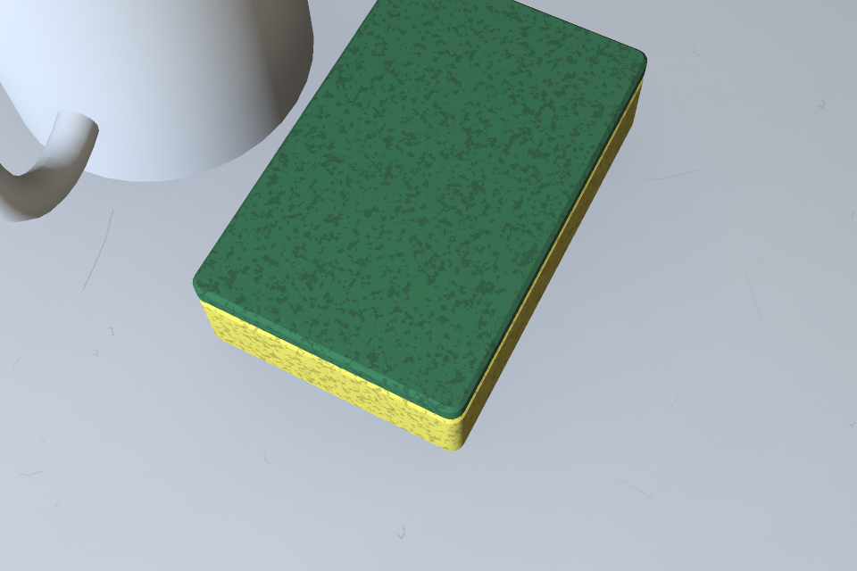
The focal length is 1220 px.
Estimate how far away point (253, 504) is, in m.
0.269
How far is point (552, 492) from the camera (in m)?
0.268
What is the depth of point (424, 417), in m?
0.258
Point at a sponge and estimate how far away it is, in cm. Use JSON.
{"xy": [423, 206], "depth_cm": 26.7}
